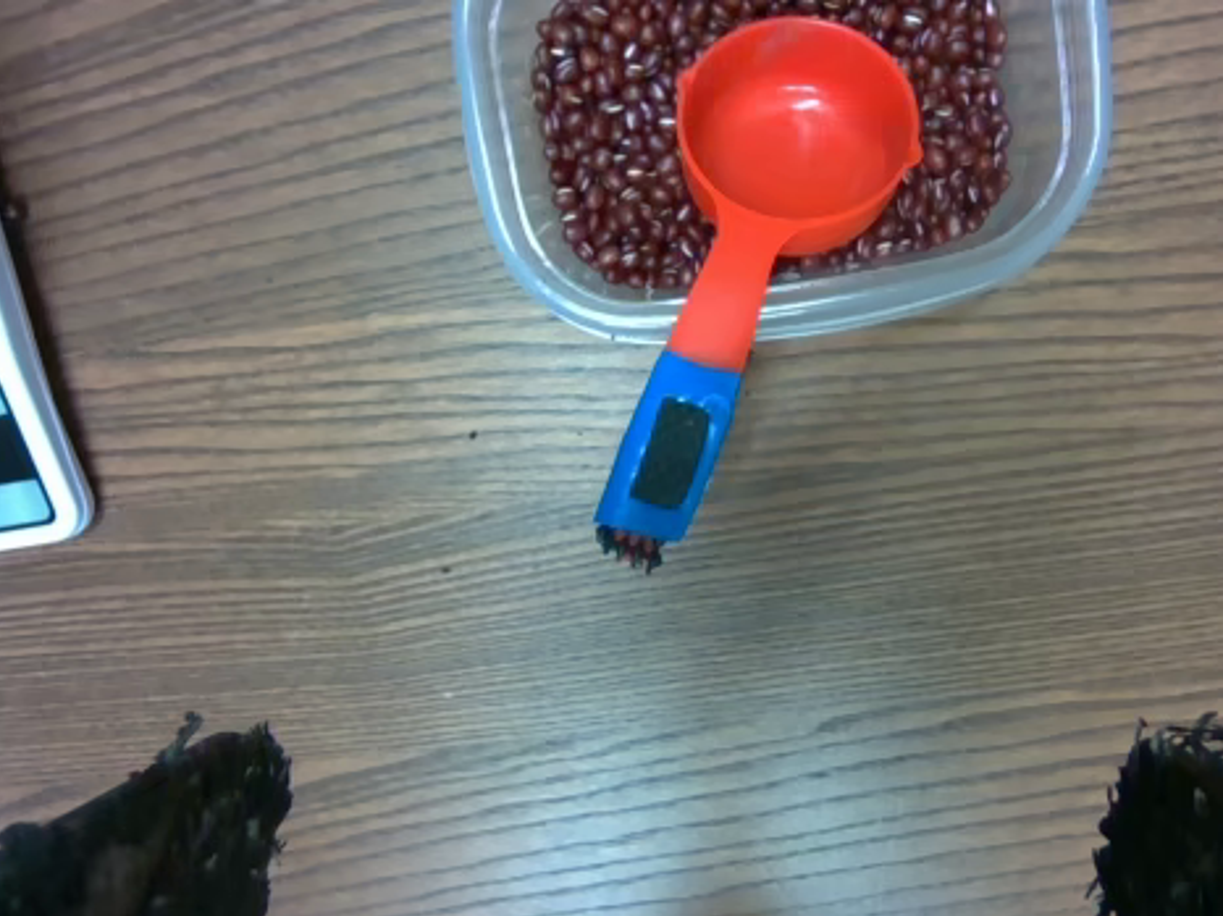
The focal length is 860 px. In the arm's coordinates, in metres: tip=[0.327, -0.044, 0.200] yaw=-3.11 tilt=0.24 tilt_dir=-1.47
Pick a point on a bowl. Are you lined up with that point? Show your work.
Bowl: at (1056, 77)
Where the gripper would land: (721, 459)
Offset right in the image ≈ 0.085 m
Offset up in the image ≈ 0.110 m
Image right, in the arm's axes = (cos(yaw), sin(yaw)) = (cos(-3.11), sin(-3.11)) = (-1.000, -0.032)
Image up, in the arm's axes = (-sin(yaw), cos(yaw)) = (0.032, -1.000)
Move = offset right × image right + offset up × image up = 0.085 × (-1.000, -0.032) + 0.110 × (0.032, -1.000) = (-0.081, -0.113) m
Target = tip + move = (0.327, -0.044) + (-0.081, -0.113) = (0.246, -0.157) m
Distance to move = √((-0.081)² + (-0.113)²) = 0.139 m
Lined up (within 0.02 m)? 0.139 ≥ 0.02, so no
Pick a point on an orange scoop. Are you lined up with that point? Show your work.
Orange scoop: at (799, 106)
Where the gripper would land: (721, 459)
Offset right in the image ≈ 0.021 m
Offset up in the image ≈ 0.110 m
Image right, in the arm's axes = (cos(yaw), sin(yaw)) = (cos(-3.11), sin(-3.11)) = (-1.000, -0.032)
Image up, in the arm's axes = (-sin(yaw), cos(yaw)) = (0.032, -1.000)
Move = offset right × image right + offset up × image up = 0.021 × (-1.000, -0.032) + 0.110 × (0.032, -1.000) = (-0.017, -0.111) m
Target = tip + move = (0.327, -0.044) + (-0.017, -0.111) = (0.310, -0.155) m
Distance to move = √((-0.017)² + (-0.111)²) = 0.112 m
Lined up (within 0.02 m)? 0.112 ≥ 0.02, so no
